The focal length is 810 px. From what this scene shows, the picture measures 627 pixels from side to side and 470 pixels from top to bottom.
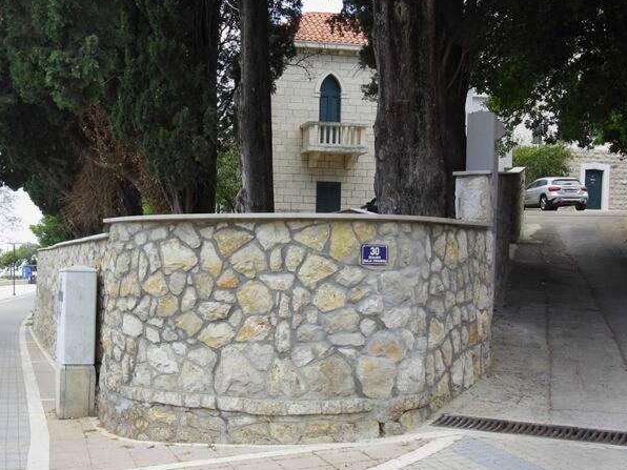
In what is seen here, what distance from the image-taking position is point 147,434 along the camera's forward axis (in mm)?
7117

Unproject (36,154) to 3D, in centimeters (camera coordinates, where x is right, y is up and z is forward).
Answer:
(-672, 196, 1911)

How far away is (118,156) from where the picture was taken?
57.5ft

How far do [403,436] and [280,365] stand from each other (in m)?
1.16

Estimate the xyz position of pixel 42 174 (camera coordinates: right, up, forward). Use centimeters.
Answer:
(-702, 158, 2046)

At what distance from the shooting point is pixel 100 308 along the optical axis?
8445mm

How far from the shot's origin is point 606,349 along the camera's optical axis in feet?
29.4

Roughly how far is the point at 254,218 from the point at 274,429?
173cm

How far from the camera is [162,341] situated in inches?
275

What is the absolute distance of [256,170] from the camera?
13.2 metres

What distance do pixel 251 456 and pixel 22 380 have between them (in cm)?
673

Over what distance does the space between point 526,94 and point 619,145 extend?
250 inches

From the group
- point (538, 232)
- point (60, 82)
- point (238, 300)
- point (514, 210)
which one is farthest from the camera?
point (538, 232)

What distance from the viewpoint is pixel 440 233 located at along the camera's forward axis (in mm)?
7249

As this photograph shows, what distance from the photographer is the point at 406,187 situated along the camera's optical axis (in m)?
9.78

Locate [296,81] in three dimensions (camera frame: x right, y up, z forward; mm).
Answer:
(-677, 5917, 31010)

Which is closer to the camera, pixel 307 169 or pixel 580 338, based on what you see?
pixel 580 338

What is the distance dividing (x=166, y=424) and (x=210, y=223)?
1.80 m

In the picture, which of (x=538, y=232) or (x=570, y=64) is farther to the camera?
(x=538, y=232)

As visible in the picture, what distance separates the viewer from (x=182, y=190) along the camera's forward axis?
50.1 feet

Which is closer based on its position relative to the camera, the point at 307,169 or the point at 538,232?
the point at 538,232

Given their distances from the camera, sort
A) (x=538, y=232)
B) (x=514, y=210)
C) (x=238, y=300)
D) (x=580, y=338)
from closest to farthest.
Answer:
(x=238, y=300) → (x=580, y=338) → (x=514, y=210) → (x=538, y=232)

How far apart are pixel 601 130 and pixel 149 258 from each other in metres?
20.7
